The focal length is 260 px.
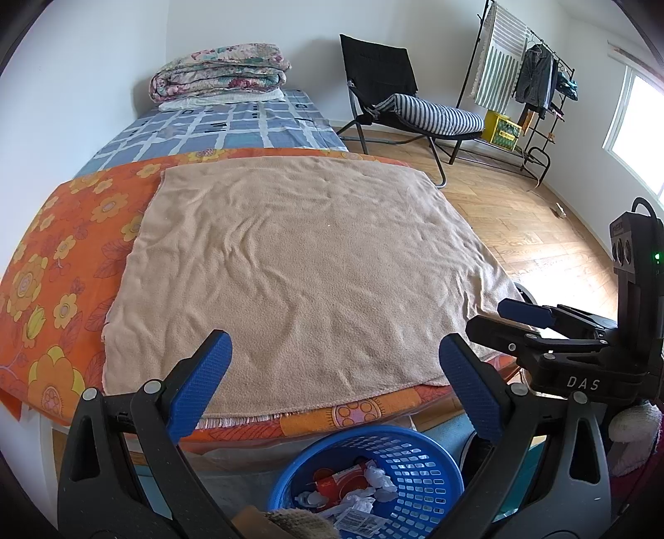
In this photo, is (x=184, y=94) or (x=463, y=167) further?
(x=463, y=167)

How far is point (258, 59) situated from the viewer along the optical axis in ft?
2.955

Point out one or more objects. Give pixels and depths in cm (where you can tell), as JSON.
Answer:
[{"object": "bed", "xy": [62, 265]}, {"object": "tan blanket", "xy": [299, 265], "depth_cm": 34.8}, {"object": "blue basket", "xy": [419, 460], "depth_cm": 28.1}]

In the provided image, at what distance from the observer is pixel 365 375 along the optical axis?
26.5 centimetres

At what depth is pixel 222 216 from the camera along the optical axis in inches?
15.21

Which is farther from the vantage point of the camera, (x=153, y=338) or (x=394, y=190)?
(x=394, y=190)

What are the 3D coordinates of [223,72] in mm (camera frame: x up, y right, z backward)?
(942, -546, -920)

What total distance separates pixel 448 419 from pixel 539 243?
1304mm

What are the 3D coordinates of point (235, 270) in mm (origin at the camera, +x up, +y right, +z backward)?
(-10, -129, -323)

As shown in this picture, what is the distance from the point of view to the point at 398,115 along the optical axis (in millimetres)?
897

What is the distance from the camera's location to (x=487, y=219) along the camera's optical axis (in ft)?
3.991

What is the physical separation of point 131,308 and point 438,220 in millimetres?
555

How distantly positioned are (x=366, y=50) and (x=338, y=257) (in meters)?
1.675

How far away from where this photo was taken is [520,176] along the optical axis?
6.689ft

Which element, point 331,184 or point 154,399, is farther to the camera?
point 331,184

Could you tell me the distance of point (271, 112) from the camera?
3.109ft

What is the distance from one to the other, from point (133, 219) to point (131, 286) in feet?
0.578

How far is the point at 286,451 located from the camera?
0.337 metres
